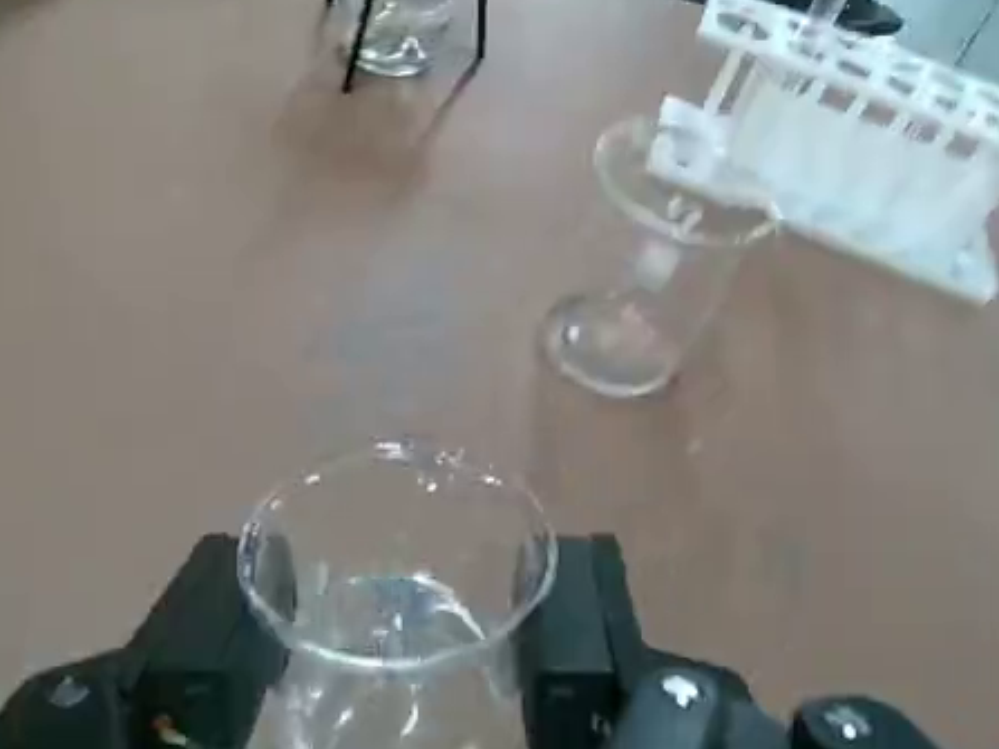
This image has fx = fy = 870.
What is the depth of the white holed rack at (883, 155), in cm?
49.2
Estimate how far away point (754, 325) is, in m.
0.45
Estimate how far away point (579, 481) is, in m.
0.35
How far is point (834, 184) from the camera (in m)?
0.53
